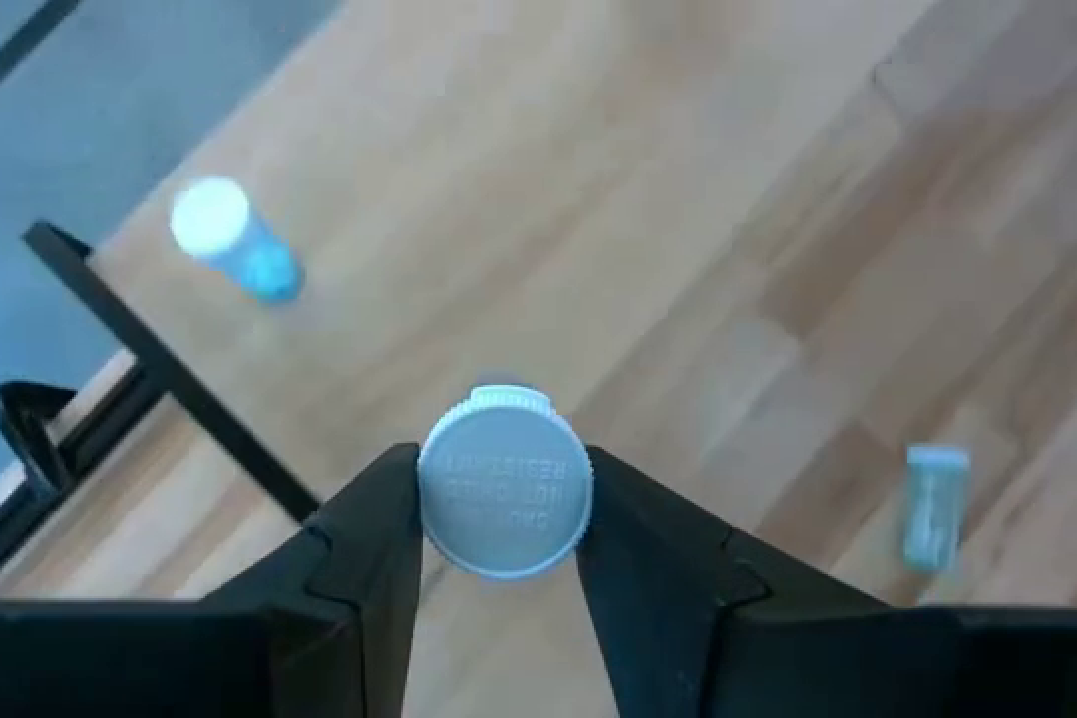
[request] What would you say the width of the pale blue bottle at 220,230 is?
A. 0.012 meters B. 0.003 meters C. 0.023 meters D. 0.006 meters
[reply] C
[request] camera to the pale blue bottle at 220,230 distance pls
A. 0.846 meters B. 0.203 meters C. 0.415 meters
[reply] B
